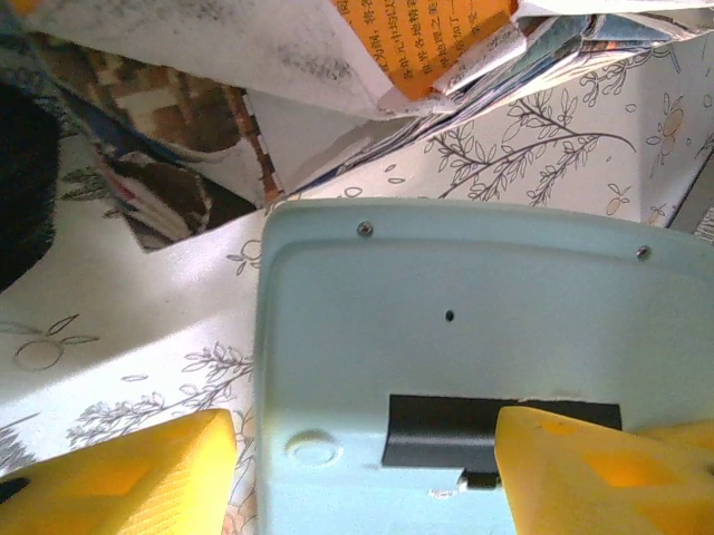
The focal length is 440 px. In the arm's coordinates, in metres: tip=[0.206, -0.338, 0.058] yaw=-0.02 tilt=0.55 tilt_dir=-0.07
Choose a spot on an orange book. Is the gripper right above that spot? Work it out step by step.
Orange book: at (430, 45)
Going straight down, the gripper lands at: (369, 427)
Gap right in the image ≈ 0.035 m
Gap up in the image ≈ 0.074 m
Image right, in the arm's axes = (cos(yaw), sin(yaw)) = (cos(-0.02), sin(-0.02)) = (1.000, -0.020)
Image up, in the arm's axes = (-sin(yaw), cos(yaw)) = (0.020, 1.000)
Move = gap right * image right + gap up * image up = 0.035 * (1.000, -0.020) + 0.074 * (0.020, 1.000) = (0.036, 0.073) m
Target = tip + move = (0.206, -0.338) + (0.036, 0.073) = (0.242, -0.265) m
Length of the move = sqrt(0.036^2 + 0.073^2) = 0.081 m
Lined up (within 0.02 m)? 0.081 >= 0.02, so no
